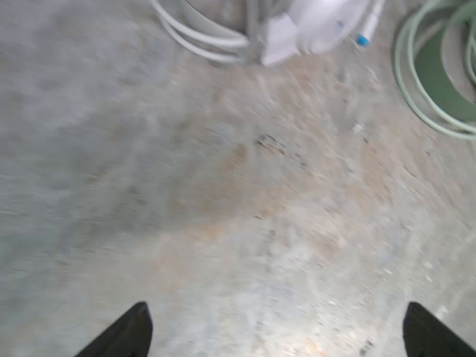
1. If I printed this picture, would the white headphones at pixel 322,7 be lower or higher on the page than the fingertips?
higher
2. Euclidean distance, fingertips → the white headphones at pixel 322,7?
22.7 centimeters
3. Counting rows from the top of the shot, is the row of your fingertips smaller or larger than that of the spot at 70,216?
larger
